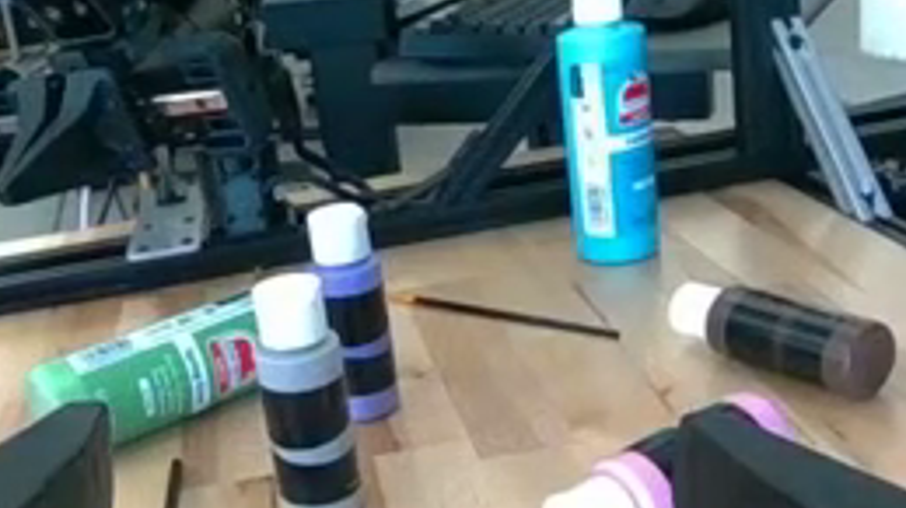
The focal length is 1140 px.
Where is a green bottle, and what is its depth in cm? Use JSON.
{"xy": [169, 369], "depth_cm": 52.5}
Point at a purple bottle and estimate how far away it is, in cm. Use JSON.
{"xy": [348, 268], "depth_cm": 49.1}
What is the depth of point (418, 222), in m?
0.729
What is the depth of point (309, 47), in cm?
95.6
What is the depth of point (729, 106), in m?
0.822
